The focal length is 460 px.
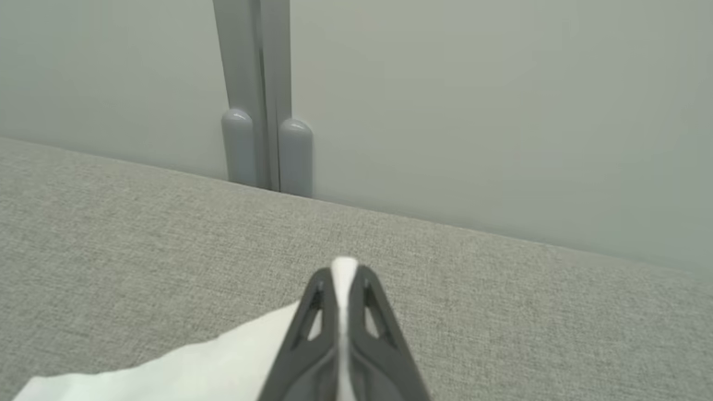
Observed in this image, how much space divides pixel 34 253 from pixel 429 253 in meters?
0.19

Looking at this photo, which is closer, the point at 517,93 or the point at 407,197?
the point at 517,93

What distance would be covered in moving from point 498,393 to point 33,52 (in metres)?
0.56

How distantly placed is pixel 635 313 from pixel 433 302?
0.329ft

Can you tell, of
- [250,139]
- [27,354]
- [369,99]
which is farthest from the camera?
[250,139]

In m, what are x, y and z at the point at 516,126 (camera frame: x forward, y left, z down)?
(0.444, -0.148, -0.068)

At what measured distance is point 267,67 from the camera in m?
0.46

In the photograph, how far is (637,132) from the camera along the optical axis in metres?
0.42

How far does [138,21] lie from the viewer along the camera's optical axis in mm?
443

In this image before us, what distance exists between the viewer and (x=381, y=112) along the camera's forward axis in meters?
0.47

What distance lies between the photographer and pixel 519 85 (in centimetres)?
42.0

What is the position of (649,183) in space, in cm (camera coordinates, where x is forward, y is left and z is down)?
(45.3, -27.9, -1.5)

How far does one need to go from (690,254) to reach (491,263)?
369 millimetres

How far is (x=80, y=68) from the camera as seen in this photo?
48.6cm

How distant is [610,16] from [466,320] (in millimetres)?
295

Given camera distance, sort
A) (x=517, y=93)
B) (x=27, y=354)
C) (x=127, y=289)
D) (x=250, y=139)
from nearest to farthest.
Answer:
(x=27, y=354) → (x=127, y=289) → (x=517, y=93) → (x=250, y=139)

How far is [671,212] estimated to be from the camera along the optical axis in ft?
1.53

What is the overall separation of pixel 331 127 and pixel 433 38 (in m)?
0.14

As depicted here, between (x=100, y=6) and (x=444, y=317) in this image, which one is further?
(x=100, y=6)

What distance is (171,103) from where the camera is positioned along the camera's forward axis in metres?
0.50

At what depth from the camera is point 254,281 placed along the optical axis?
204mm

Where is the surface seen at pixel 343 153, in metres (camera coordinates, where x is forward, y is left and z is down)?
(0.507, 0.015, -0.051)

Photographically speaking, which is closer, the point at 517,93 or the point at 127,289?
the point at 127,289
